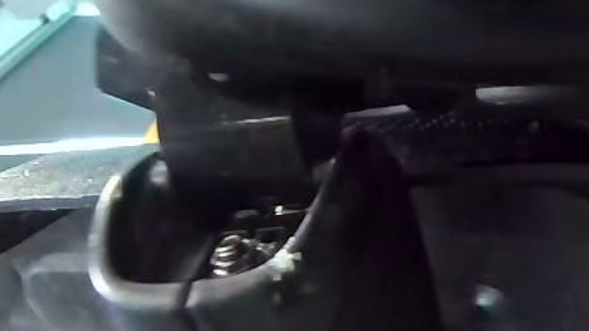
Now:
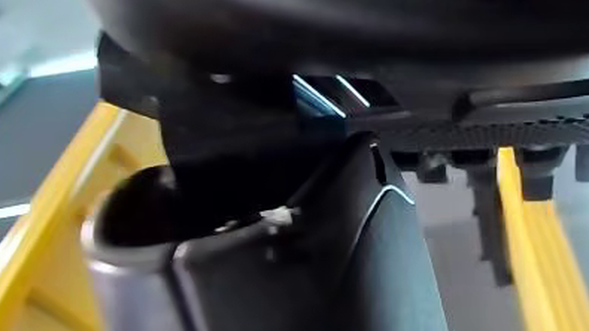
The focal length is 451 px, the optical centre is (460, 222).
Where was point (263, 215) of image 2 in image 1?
on the gripper
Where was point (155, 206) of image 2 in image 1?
on the gripper
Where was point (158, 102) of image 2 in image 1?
on the gripper
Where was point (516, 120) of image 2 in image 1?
on the gripper
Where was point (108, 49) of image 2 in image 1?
on the gripper
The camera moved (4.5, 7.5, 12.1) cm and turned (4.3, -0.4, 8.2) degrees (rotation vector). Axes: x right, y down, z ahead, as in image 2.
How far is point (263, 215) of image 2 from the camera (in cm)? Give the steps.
Same point in image 1: it moves with the camera, so can't triangulate
Depth ≈ 5.3 cm
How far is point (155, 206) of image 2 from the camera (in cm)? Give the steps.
Same point in image 1: it moves with the camera, so can't triangulate
Depth ≈ 6.3 cm
